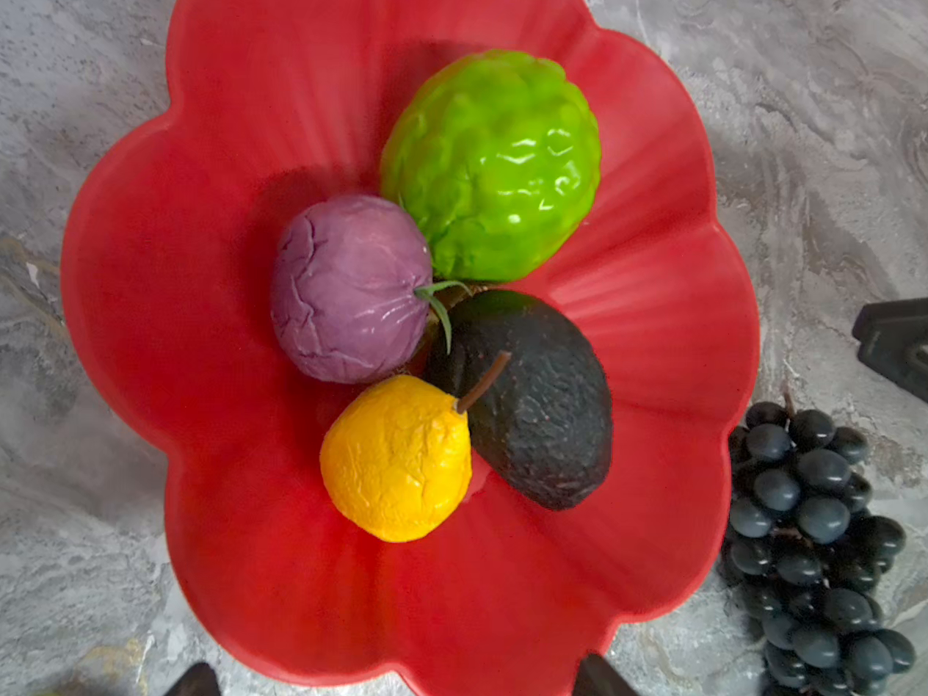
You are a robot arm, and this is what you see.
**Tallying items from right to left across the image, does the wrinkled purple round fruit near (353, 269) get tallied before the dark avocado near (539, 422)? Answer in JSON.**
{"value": "no"}

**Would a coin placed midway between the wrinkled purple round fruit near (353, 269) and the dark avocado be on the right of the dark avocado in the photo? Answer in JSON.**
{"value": "no"}

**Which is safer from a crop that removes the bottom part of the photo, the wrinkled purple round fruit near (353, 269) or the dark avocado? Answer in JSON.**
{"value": "the wrinkled purple round fruit"}

